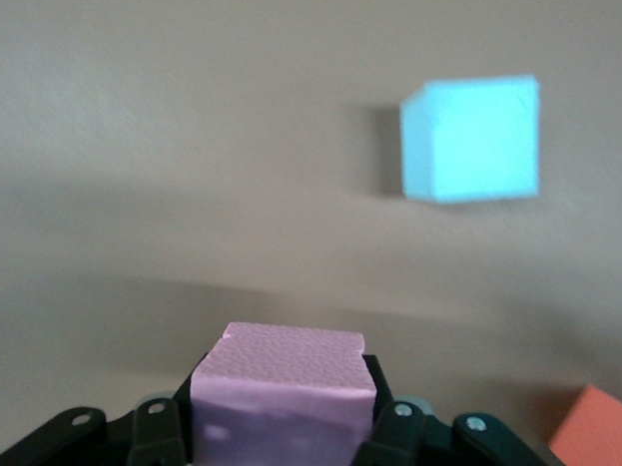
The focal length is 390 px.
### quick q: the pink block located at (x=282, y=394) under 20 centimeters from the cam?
Yep.

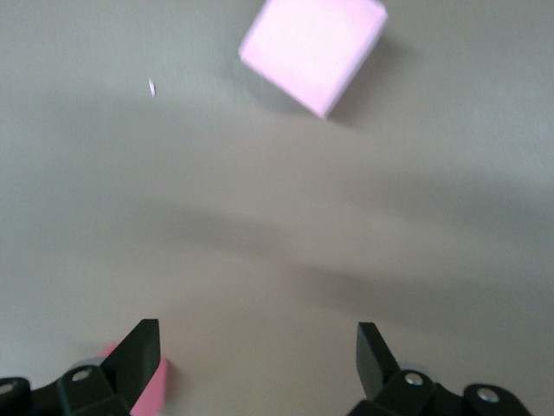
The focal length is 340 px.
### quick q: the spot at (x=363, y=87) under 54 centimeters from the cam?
Yep.

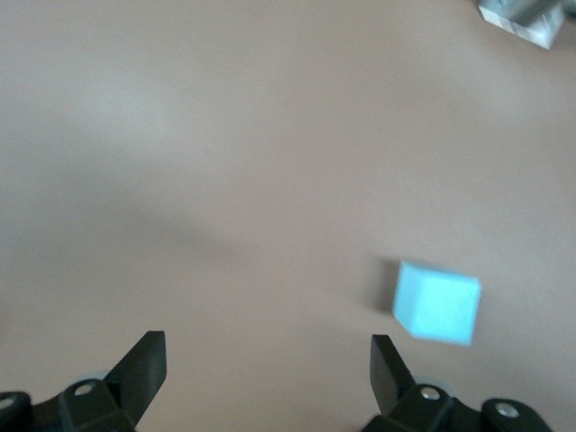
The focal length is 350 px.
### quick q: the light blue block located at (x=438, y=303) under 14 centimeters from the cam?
Nope.

